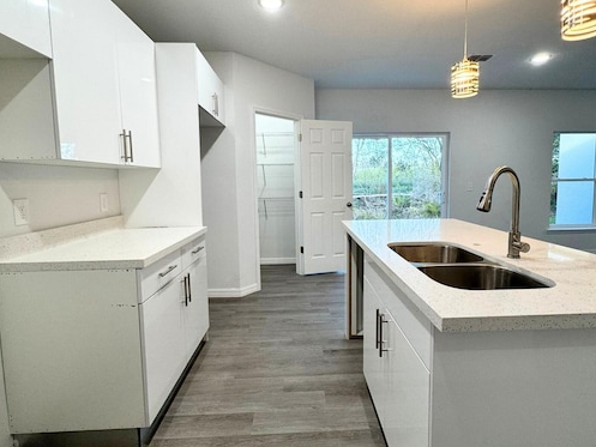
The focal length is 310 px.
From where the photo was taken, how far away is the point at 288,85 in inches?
150

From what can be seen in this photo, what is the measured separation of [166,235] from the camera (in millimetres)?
2058

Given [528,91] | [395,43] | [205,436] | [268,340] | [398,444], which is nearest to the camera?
[398,444]

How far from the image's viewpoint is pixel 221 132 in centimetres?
329

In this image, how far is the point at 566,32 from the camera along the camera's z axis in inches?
46.1

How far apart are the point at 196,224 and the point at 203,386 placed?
1.09m

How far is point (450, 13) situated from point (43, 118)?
2.89m

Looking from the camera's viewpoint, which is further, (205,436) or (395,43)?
(395,43)

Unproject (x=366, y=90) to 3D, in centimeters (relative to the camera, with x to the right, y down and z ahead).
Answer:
(107, -208, 459)

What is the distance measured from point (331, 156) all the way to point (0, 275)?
3.41 metres

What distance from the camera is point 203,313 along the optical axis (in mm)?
2353

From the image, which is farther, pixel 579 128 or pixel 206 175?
pixel 579 128

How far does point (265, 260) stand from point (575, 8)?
427 centimetres

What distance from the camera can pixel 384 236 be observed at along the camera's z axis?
1.82 meters

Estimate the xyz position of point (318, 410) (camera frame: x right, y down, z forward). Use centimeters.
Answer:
(12, 102, 175)

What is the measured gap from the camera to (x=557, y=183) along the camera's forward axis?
4868 millimetres

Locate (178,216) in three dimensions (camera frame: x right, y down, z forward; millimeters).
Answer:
(-900, -65, 2363)

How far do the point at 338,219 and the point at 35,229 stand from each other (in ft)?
10.6

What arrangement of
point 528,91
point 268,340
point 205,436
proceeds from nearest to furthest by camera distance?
point 205,436
point 268,340
point 528,91

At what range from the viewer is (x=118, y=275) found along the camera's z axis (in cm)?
146

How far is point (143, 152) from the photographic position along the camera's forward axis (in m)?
2.05

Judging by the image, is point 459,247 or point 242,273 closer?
point 459,247

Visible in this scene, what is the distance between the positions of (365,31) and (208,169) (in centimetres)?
209
